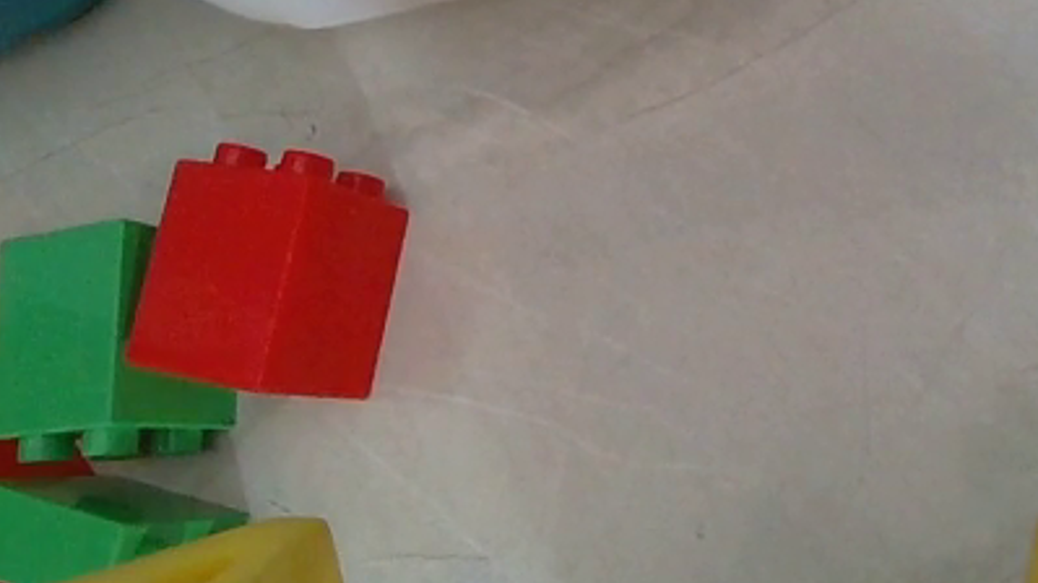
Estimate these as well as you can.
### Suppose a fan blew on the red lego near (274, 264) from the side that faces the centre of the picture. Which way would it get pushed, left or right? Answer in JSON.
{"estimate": "left"}

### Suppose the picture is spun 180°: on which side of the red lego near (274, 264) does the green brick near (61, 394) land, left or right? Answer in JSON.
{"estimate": "right"}

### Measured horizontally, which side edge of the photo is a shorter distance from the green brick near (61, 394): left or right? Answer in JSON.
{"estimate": "left"}

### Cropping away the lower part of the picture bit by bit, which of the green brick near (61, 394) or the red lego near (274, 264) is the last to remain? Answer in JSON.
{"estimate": "the red lego"}

